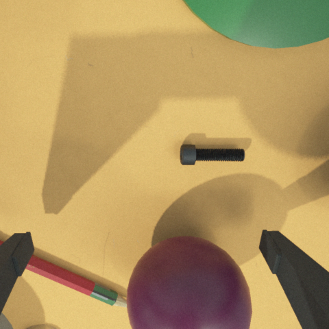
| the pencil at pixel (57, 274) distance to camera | 15 cm |
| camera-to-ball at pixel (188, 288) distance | 11 cm |
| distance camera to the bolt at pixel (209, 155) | 12 cm |
